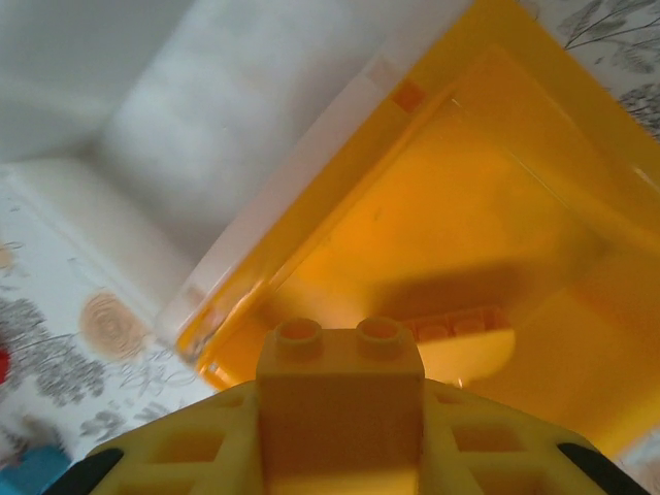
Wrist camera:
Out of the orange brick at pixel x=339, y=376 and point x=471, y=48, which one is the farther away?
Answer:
point x=471, y=48
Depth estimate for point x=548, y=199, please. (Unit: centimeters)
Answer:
18.0 cm
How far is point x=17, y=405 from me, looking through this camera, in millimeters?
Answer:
247 mm
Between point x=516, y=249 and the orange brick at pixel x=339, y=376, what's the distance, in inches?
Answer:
5.6 in
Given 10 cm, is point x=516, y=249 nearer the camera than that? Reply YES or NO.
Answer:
NO
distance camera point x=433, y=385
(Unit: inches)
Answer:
3.4 in
